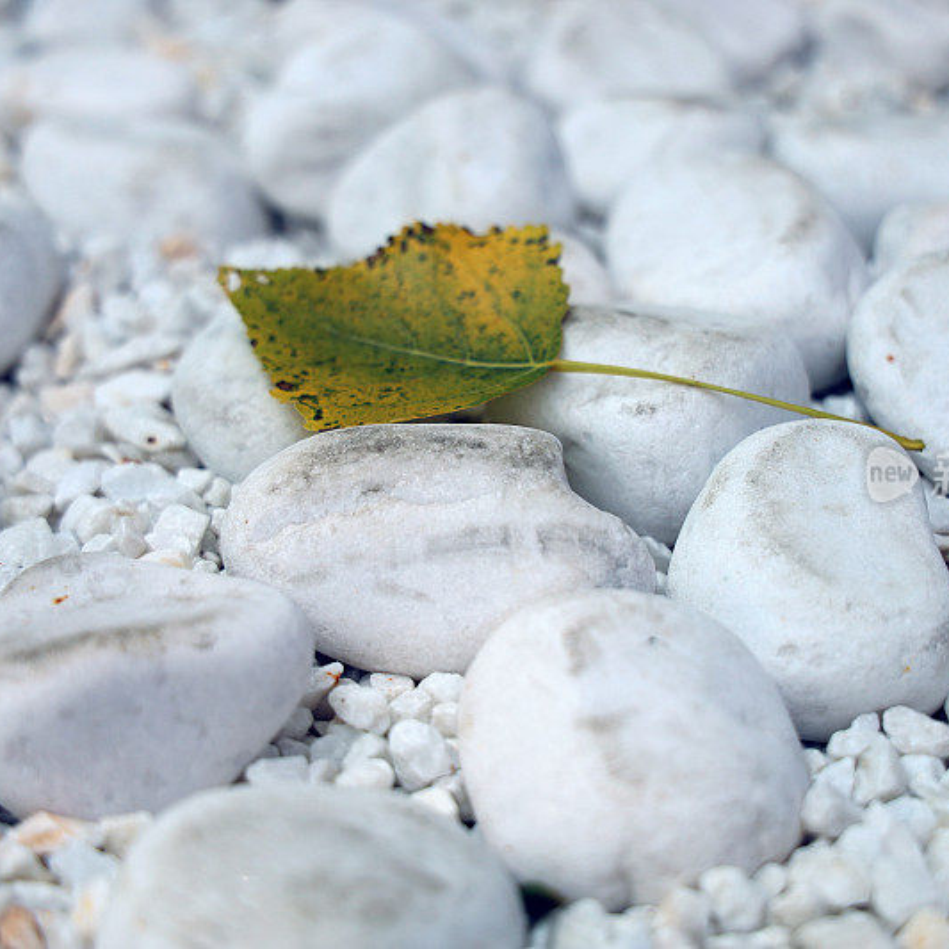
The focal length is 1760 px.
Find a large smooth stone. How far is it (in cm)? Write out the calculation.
Location: (421, 538)
Endpoints: (221, 535), (645, 545)
Apparent size = sqrt((645 - 221)**2 + (545 - 535)**2) = 424 px
Real size ~ 5.8 cm
Distance = focal length * real size / apparent size = 1760 * 5.8 / 424 = 24.1 cm
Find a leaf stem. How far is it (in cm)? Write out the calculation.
Location: (727, 392)
Endpoints: (552, 360), (923, 442)
Apparent size = sqrt((923 - 552)**2 + (442 - 360)**2) = 380 px
Real size ~ 5.7 cm
Distance = focal length * real size / apparent size = 1760 * 5.7 / 380 = 26.4 cm
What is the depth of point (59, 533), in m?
0.269
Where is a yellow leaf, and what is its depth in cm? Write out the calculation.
Location: (422, 326)
Endpoints: (246, 321), (919, 444)
Apparent size = sqrt((919 - 246)**2 + (444 - 321)**2) = 684 px
Real size ~ 10.3 cm
Distance = focal length * real size / apparent size = 1760 * 10.3 / 684 = 26.5 cm
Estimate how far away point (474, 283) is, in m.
0.269
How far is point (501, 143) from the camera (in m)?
0.320
